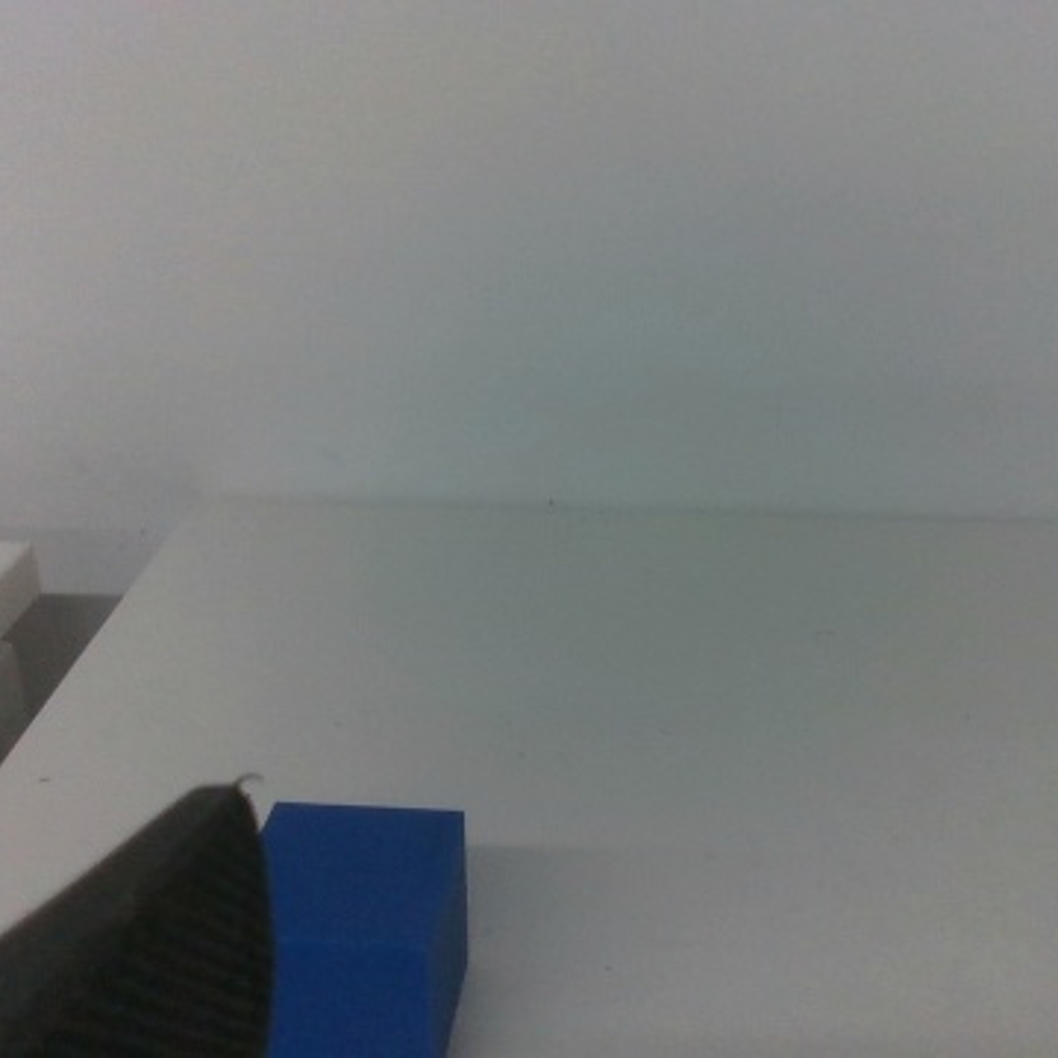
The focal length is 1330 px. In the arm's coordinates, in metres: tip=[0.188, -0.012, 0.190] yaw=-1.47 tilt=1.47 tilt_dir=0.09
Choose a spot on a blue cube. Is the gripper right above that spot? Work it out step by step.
Blue cube: pixel (368, 927)
Spot straight below the gripper: below the image
Offset right in the image ≈ -0.055 m
Offset up in the image ≈ 0.141 m
Image right, in the arm's axes = (cos(yaw), sin(yaw)) = (cos(-1.47), sin(-1.47)) = (0.101, -0.995)
Image up, in the arm's axes = (-sin(yaw), cos(yaw)) = (0.995, 0.101)
Move = offset right * image right + offset up * image up = -0.055 * (0.101, -0.995) + 0.141 * (0.995, 0.101) = (0.135, 0.069) m
Target = tip + move = (0.188, -0.012) + (0.135, 0.069) = (0.323, 0.057) m
Length of the move = sqrt(0.135^2 + 0.069^2) = 0.152 m
Lined up (within 0.02 m)? 0.152 >= 0.02, so no
